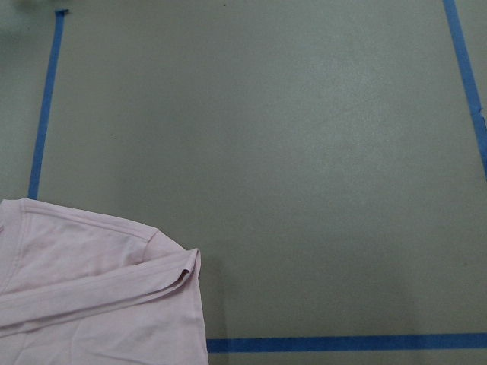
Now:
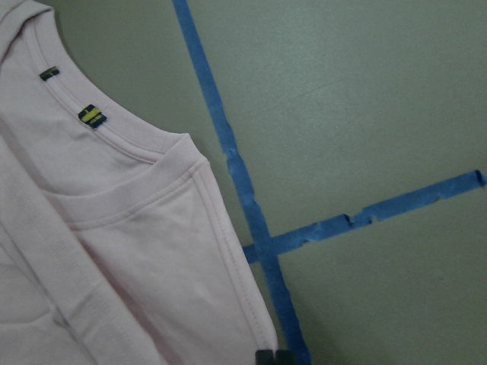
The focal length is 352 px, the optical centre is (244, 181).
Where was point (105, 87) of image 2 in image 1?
out of view
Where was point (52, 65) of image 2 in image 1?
out of view
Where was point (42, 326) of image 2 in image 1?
out of view
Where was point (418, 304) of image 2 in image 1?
out of view
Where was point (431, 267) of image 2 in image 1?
out of view
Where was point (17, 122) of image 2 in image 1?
out of view
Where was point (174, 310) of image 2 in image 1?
out of view
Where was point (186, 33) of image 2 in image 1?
[36, 166]
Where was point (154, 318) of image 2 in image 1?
out of view
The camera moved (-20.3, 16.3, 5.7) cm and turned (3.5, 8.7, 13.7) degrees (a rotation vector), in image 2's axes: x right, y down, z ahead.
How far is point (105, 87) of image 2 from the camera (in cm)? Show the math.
Match in image 1: out of view, so can't triangulate
Depth ≈ 23.5 cm
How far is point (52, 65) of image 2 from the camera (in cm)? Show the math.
Match in image 1: out of view, so can't triangulate
Depth ≈ 24.4 cm
